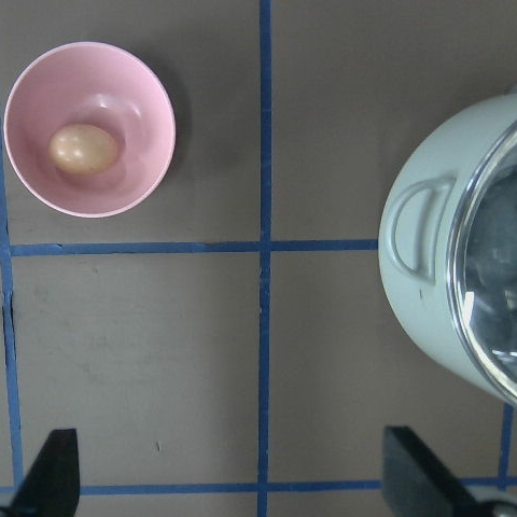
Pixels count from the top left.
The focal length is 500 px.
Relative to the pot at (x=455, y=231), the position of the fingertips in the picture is lower.
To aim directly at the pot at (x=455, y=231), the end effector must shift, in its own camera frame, up.
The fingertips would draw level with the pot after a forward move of 6.8 in.
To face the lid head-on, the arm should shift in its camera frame up.
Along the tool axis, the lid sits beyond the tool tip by 10.4 in.
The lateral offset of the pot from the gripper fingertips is 6.4 in right.
